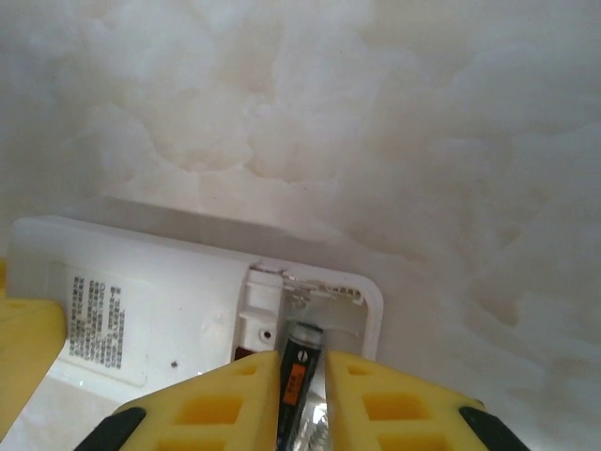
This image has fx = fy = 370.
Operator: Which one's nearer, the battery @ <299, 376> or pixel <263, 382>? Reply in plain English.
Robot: pixel <263, 382>
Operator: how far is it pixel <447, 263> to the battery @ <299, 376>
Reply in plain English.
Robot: About 5.0 cm.
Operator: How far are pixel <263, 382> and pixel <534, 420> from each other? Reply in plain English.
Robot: Best guess: 7.3 cm.
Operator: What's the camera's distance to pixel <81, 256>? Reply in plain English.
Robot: It's about 11.4 cm away.
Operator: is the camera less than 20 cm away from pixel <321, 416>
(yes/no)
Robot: yes
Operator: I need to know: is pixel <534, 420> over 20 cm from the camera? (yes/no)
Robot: no
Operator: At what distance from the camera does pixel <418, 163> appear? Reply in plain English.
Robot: Maybe 10.0 cm.
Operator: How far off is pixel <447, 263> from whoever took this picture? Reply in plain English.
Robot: 9.9 cm.
